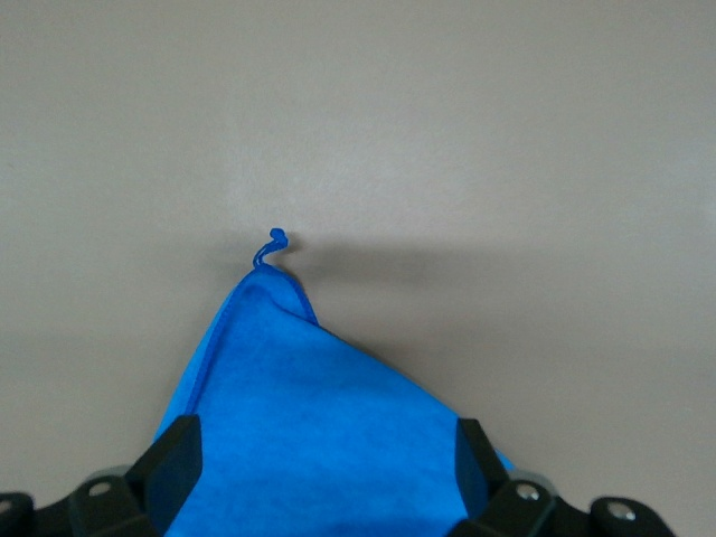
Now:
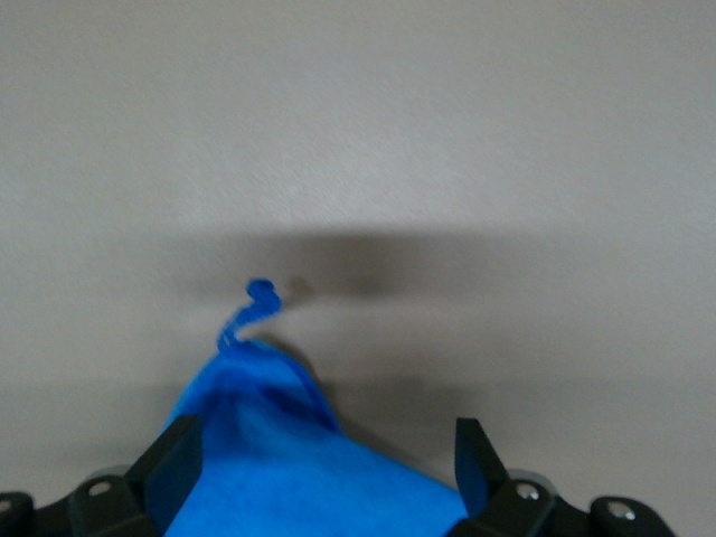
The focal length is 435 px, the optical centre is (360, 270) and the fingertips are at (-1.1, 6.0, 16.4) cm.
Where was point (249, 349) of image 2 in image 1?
[270, 269]
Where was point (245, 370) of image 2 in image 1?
[264, 284]
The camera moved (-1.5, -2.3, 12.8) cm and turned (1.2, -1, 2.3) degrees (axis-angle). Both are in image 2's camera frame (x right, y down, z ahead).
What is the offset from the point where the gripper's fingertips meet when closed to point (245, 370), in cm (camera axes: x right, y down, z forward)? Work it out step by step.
Same point in image 1: (264, 284)
Lens distortion: small
Without the rotation = (264, 284) rotated by (-1.2, 1, -2.3) degrees = (273, 297)
Disparity in y = 297 - 370 = -73 px
Pixels from centre = 297 - 270 = 27 px
Depth = (focal length * move down - pixels from centre * move ahead) / disparity = (435 * (-2.3) - 27 * 12.8) / (-73) = (-1000.5 - 345.6) / (-73) = -1346.1 / (-73) = 18.4 cm
Right of the camera = (x - centre x) * depth / focal length = (245 - 360) * 18.4 / 435 = -4.9 cm
Down from the camera = (y - centre y) * depth / focal length = (370 - 270) * 18.4 / 435 = 4.2 cm
Offset = (right, down, depth) - fingertips = (-4.9, 4.2, 18.4) - (-1.1, 6.0, 16.4) = (-3.8, -1.8, 2.0) cm
Between the fingers? no
